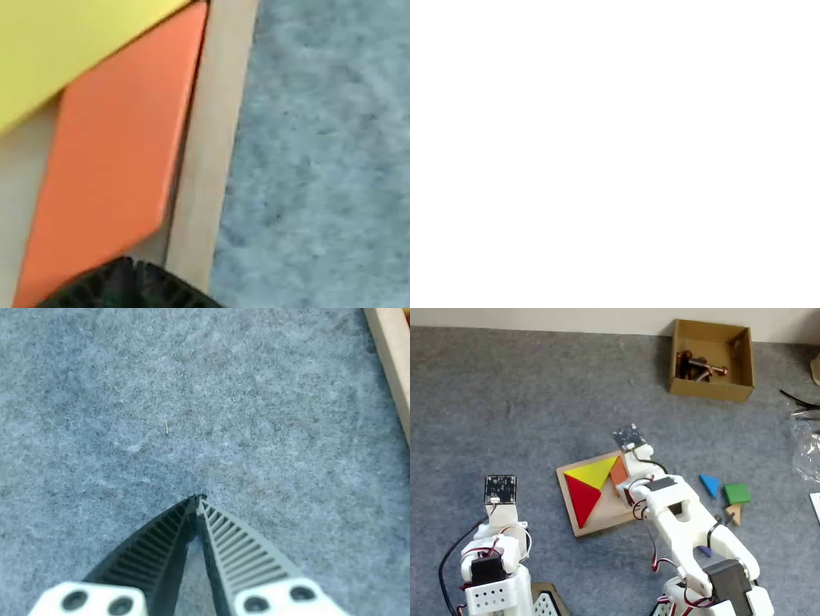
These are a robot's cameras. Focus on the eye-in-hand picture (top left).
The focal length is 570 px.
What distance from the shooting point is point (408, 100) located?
131 millimetres

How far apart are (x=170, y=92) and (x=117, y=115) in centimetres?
1.2

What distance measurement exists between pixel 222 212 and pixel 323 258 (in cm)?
2.5

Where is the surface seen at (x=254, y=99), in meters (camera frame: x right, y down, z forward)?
(0.011, -0.012, 0.129)

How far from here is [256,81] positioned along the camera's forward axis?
0.423 feet

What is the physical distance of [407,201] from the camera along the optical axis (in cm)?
13.1

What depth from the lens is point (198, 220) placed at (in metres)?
0.120

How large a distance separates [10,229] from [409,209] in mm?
88

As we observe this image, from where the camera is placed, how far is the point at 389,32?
0.431 feet

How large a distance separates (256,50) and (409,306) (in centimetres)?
6.7

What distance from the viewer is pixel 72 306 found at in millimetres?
103

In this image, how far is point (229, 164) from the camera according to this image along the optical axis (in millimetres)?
121

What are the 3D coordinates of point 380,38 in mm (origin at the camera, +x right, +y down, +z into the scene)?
(39, -25, 131)

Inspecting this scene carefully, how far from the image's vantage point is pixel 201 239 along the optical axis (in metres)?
0.121

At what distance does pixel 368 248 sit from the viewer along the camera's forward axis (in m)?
0.131

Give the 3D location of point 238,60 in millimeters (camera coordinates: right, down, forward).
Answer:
(7, -20, 121)

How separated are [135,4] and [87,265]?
0.054 meters
